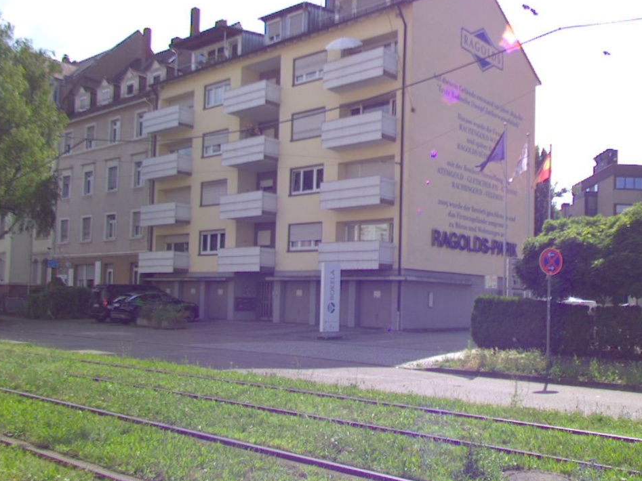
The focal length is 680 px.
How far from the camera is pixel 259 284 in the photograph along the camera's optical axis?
38545 mm

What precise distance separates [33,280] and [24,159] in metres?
22.2

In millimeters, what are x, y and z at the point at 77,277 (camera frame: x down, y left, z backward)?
(2635, 17295, -50770)

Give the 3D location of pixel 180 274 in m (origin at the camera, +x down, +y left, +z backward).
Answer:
(1.97, 8.11, -40.80)

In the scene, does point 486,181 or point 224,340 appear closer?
point 224,340

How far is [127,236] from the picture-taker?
46097mm

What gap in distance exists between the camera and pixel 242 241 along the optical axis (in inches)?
1518

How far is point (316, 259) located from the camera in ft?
110

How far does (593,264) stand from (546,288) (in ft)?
5.10

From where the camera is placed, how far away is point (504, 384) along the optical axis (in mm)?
13773

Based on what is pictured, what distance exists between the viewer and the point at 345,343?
25.0 m

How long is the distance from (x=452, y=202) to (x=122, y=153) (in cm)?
2488

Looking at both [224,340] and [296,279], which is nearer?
[224,340]

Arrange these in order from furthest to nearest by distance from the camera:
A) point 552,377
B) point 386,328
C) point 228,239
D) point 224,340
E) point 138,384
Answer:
point 228,239, point 386,328, point 224,340, point 552,377, point 138,384

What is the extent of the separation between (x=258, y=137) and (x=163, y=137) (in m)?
7.83

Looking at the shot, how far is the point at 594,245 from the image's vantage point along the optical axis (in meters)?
17.1

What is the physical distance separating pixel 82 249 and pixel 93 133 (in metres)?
8.02

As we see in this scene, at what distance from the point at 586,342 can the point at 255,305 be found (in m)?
23.6

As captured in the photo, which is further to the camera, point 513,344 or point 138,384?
point 513,344

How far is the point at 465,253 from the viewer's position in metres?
33.0

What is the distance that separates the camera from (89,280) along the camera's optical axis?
49.7 meters

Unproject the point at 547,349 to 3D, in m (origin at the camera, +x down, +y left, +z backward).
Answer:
(2.98, -6.37, -18.36)

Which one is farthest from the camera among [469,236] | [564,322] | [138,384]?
[469,236]
